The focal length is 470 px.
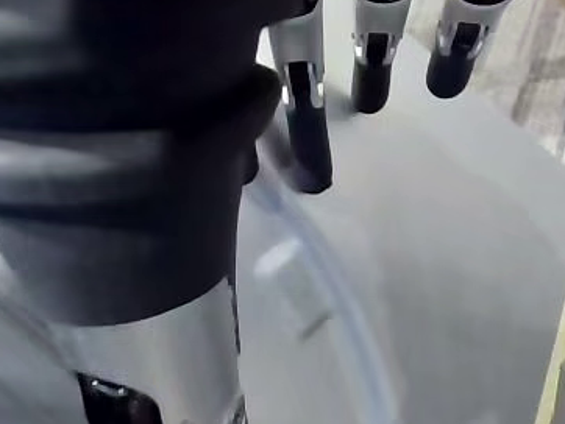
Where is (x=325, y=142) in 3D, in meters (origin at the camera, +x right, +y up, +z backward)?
(0.017, 0.027, -0.185)

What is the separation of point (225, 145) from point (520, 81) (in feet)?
2.32

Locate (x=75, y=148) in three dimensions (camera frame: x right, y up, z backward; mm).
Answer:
(-24, 8, -58)

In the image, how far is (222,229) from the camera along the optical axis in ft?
0.24

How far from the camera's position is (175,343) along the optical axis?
0.247 ft

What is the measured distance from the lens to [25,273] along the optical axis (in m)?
0.07

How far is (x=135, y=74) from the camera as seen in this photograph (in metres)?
0.05

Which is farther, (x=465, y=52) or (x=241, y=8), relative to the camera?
(x=465, y=52)

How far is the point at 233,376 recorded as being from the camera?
8.7 centimetres

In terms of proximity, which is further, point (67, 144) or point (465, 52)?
point (465, 52)

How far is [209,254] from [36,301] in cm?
2.6

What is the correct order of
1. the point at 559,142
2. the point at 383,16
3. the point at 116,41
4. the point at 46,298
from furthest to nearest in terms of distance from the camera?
1. the point at 559,142
2. the point at 383,16
3. the point at 46,298
4. the point at 116,41

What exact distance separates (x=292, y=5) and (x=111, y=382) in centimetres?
6.4

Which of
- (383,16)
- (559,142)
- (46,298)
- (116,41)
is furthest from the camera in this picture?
(559,142)

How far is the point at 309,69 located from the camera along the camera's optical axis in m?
0.16

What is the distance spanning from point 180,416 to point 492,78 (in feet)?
2.39

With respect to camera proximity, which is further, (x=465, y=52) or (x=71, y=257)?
(x=465, y=52)

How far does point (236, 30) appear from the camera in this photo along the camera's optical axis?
59mm

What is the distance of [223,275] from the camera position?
0.08m

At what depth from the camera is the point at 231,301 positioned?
0.08 m

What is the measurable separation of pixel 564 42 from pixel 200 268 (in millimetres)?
726

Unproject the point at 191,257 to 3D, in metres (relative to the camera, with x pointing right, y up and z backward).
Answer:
(-0.013, -0.007, -0.071)

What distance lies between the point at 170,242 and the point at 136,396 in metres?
0.03
